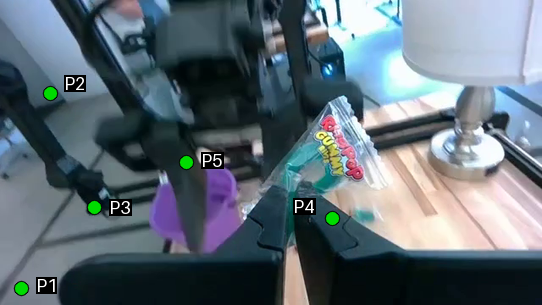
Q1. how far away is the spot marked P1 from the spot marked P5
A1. Roughly 2352 mm in a straight line.

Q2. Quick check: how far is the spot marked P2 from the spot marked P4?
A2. That's roughly 5487 mm.

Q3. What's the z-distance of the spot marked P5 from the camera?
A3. Around 183 mm.

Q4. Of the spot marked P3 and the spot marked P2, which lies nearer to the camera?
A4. The spot marked P3 is in front.

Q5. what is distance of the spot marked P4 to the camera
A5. 74 mm or so.

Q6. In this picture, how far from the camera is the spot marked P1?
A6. The spot marked P1 sits about 1748 mm away.

